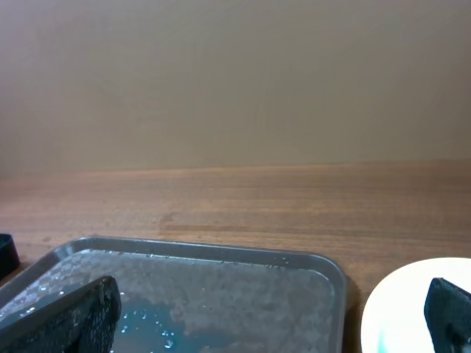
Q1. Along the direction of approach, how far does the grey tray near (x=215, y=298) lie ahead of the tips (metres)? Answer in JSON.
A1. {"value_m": 0.182}

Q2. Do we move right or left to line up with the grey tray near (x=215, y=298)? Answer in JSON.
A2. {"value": "left"}

